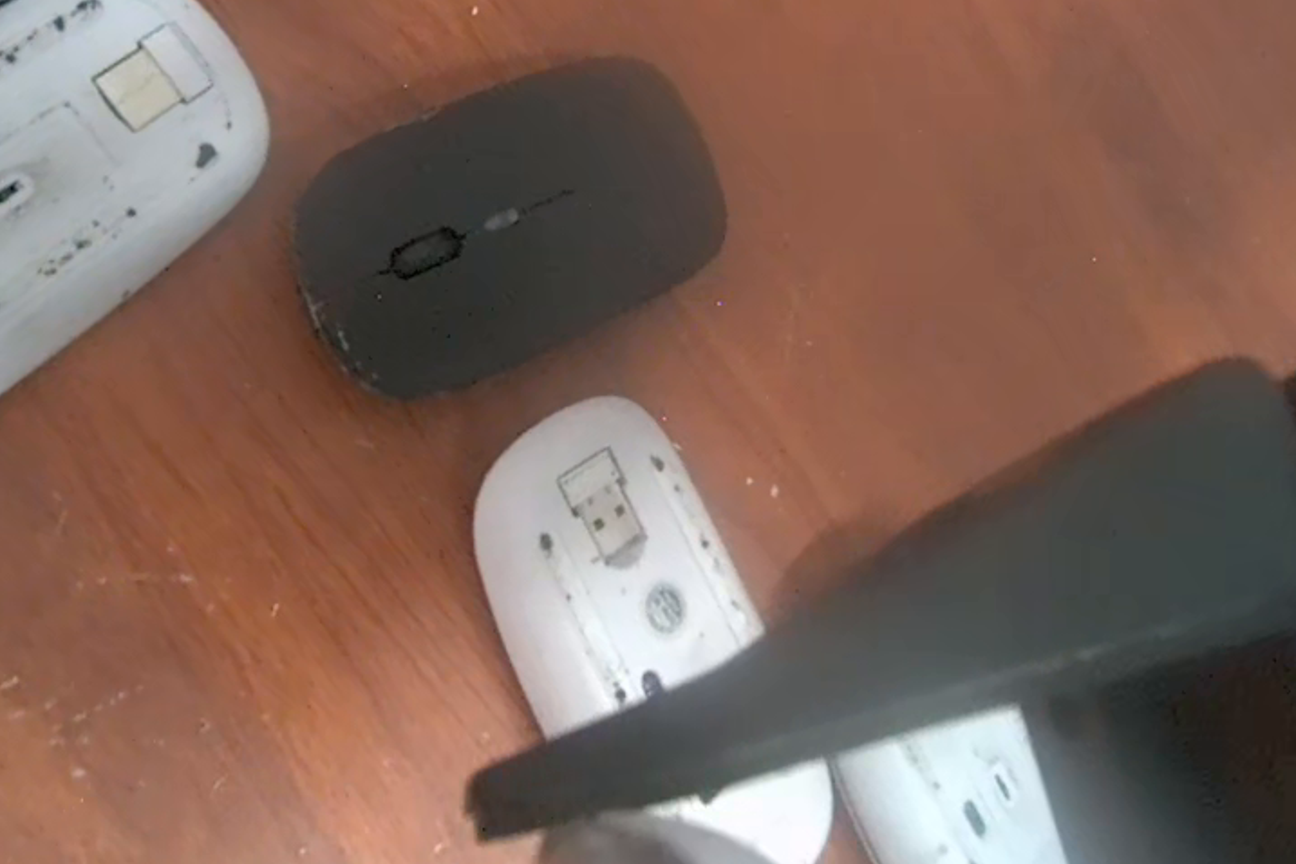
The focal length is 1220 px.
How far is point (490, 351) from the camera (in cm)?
27.8
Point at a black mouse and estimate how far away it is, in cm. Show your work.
Location: (521, 214)
Opposite edges: (309, 309), (702, 140)
Span in pixels = sqrt((702 - 309)^2 + (309 - 140)^2) = 428 px
True span: about 10.7 cm
Depth = focal length * true span / span in pixels = 1220 * 10.7 / 428 = 30.5 cm
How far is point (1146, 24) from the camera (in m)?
0.437
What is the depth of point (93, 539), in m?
0.245
